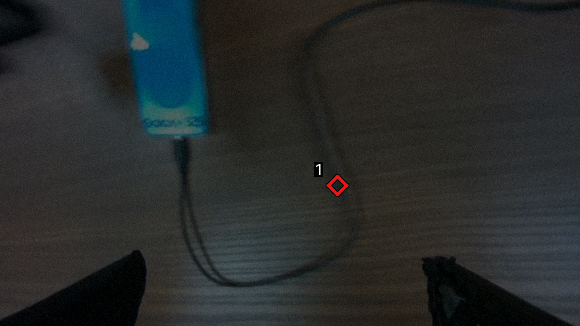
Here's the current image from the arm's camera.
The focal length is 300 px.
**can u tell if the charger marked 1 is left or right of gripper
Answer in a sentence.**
The answer is right.

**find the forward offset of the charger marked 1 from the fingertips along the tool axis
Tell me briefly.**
151 mm.

